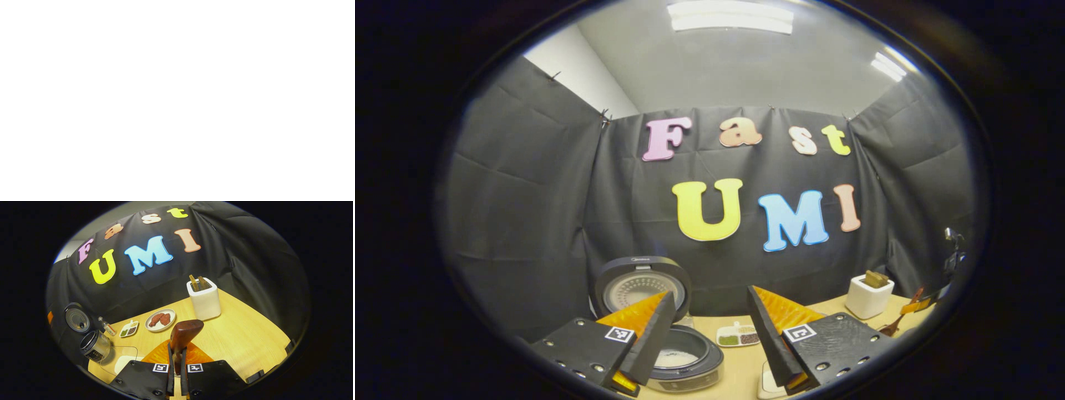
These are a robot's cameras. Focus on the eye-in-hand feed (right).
Q: Which one is deeper in the image, point 809,94 or point 756,174?
A: point 809,94
Q: Which one is deeper in the image, point 696,301 or point 635,106?
A: point 635,106
Q: For this image, determine the depth of point 665,190. Use m. Just the number.
A: 0.886
Q: How far does point 635,106 sit from point 669,149 (m)? Just the number.
A: 2.364
